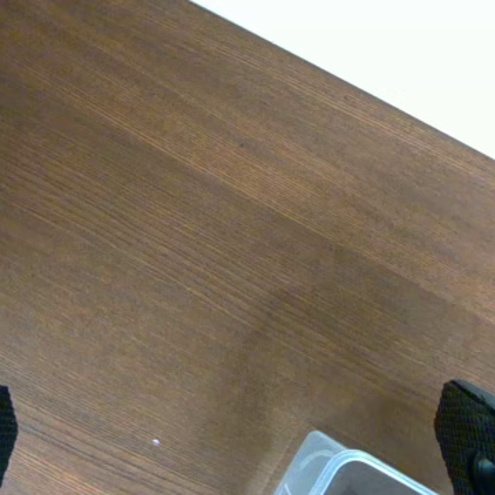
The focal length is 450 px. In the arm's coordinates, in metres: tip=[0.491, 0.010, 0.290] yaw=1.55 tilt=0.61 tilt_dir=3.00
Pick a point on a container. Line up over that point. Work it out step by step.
Container: pixel (333, 469)
Where the gripper would land: (198, 338)
Error right in the image ~ 0.088 m
Error up in the image ~ -0.079 m
Image right, in the arm's axes = (cos(yaw), sin(yaw)) = (cos(1.55), sin(1.55)) = (0.021, 1.000)
Image up, in the arm's axes = (-sin(yaw), cos(yaw)) = (-1.000, 0.021)
Move = error right * image right + error up * image up = 0.088 * (0.021, 1.000) + (-0.079) * (-1.000, 0.021) = (0.081, 0.086) m
Target = tip + move = (0.491, 0.010) + (0.081, 0.086) = (0.572, 0.096) m
Distance to move = sqrt(0.081**2 + 0.086**2) = 0.118 m
Lined up already (within 0.02 m)? 0.118 >= 0.02, so no
